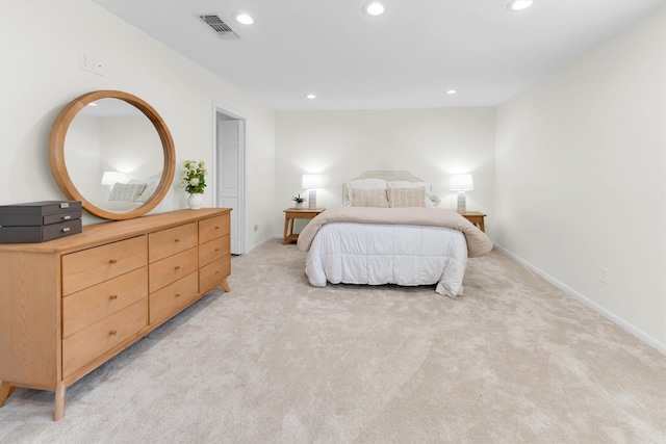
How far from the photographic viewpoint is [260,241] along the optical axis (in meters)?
5.45

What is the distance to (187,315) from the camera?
268cm

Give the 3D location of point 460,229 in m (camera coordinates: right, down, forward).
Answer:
(1.21, 0.07, 3.24)

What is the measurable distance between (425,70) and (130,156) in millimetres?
2947

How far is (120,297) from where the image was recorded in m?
1.87

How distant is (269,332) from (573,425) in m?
1.75

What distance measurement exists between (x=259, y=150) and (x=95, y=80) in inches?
119

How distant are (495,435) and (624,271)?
193 centimetres

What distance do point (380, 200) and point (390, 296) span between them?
202 centimetres

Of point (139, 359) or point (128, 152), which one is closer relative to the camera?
point (139, 359)

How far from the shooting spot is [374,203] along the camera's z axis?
4.88m

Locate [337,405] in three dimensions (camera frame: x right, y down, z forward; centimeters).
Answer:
(2, 87, 162)

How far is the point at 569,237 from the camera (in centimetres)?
327

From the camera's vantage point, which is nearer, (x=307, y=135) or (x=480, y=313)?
(x=480, y=313)

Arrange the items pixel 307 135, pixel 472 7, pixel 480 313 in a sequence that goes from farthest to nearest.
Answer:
pixel 307 135, pixel 480 313, pixel 472 7

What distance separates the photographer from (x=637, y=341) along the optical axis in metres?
2.28

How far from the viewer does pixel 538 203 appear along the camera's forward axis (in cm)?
395

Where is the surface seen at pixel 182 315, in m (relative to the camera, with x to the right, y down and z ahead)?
(-1.18, 0.74, 2.68)

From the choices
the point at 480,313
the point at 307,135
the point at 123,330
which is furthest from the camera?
the point at 307,135

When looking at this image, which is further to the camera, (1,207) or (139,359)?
(139,359)

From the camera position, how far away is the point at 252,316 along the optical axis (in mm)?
2658

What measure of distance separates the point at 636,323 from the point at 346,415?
7.30 ft

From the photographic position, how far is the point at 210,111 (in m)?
3.78
